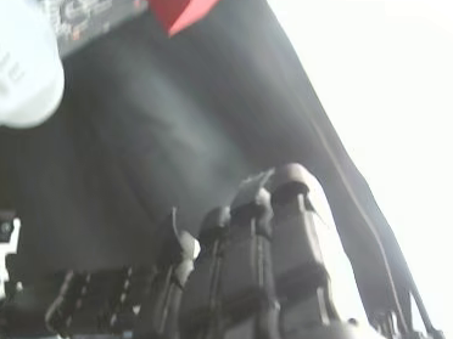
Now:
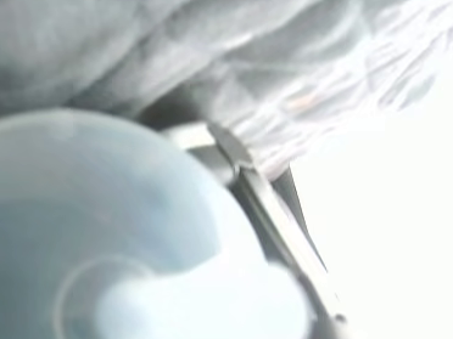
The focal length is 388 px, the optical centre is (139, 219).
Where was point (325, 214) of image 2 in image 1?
out of view
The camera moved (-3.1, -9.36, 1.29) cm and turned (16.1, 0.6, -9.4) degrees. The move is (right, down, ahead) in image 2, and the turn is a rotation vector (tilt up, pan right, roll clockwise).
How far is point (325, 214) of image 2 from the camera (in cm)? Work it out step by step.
Same point in image 1: out of view, so can't triangulate
Depth by eye ≈ 38.3 cm
